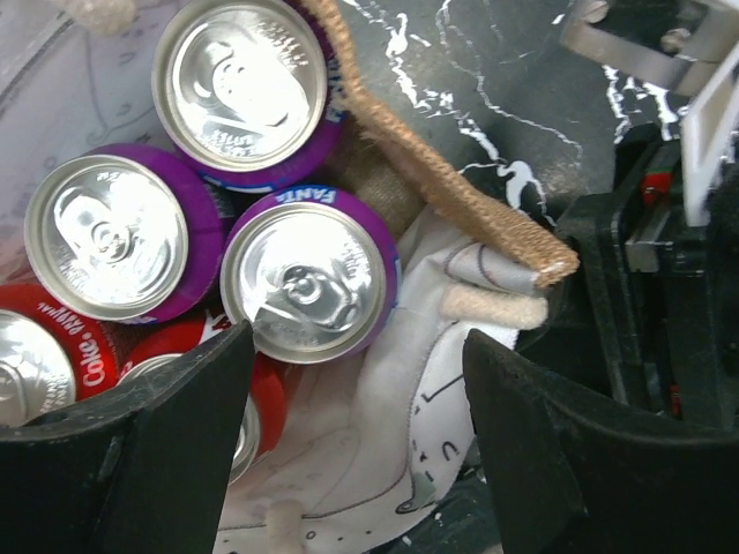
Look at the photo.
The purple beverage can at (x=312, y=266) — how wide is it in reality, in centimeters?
It measures about 6.0 cm.
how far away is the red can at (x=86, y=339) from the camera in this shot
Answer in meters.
I'd say 0.161 m.
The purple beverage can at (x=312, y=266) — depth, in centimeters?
It's 14.7 cm away.
